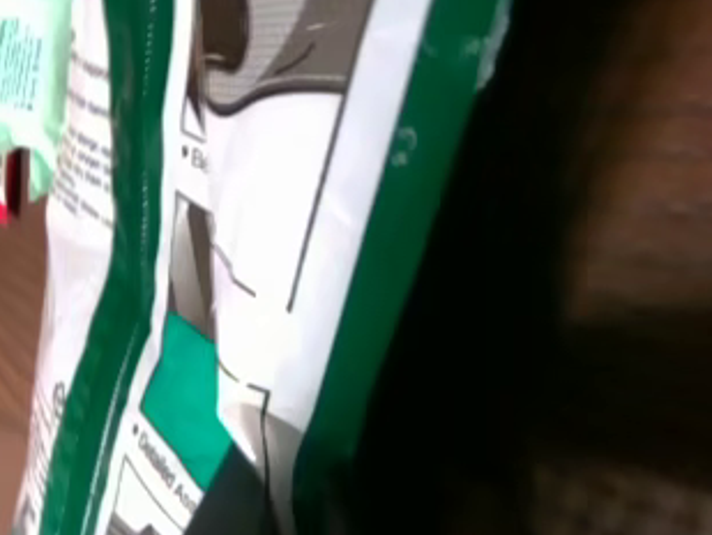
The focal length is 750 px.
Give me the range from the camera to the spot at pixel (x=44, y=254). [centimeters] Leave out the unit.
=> 21.2
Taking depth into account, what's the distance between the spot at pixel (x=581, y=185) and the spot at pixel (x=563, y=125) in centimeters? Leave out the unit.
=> 0.7
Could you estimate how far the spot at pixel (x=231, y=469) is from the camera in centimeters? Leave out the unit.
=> 7.9
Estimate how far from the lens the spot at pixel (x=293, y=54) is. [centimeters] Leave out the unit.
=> 8.2
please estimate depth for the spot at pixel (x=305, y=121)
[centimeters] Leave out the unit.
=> 8.1
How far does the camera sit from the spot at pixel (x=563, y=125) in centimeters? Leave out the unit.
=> 8.3
